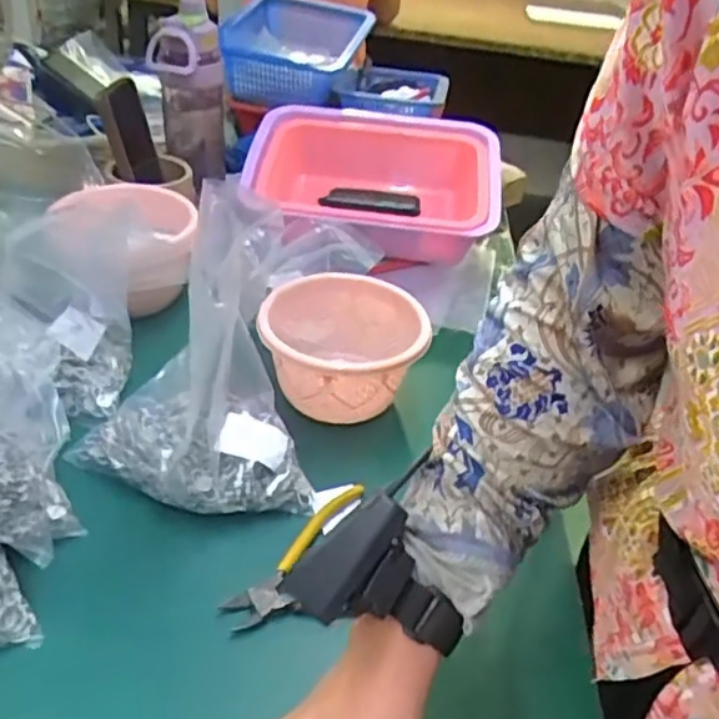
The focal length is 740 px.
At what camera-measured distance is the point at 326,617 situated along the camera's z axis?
374 millimetres

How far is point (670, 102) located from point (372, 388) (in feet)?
1.295

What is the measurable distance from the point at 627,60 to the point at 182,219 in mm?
596

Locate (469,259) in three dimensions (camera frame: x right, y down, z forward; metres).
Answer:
(0.140, -0.128, 0.944)

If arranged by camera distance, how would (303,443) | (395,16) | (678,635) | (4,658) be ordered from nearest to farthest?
1. (678,635)
2. (4,658)
3. (303,443)
4. (395,16)

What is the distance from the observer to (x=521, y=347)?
15.16 inches

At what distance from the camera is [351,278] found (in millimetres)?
727

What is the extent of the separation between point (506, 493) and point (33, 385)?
16.06 inches

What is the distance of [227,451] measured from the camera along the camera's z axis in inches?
22.62

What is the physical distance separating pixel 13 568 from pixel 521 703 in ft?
1.136

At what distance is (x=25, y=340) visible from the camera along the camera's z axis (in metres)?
0.621

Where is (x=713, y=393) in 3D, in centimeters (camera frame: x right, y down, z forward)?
(12.2, 1.2, 26.0)

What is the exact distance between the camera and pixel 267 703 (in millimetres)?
467

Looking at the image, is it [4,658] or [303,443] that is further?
[303,443]

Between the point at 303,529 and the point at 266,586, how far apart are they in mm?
58

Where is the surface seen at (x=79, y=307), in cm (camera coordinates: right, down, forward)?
(-26.0, -4.8, 68.0)

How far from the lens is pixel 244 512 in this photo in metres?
0.574

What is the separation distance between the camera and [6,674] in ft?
1.518

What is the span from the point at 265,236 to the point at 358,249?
0.120 meters

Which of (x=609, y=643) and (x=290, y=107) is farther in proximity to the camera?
(x=290, y=107)

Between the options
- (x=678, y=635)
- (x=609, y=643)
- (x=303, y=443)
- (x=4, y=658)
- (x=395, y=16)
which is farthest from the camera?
(x=395, y=16)

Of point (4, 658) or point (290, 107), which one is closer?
point (4, 658)

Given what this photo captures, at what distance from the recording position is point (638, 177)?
30.9 cm
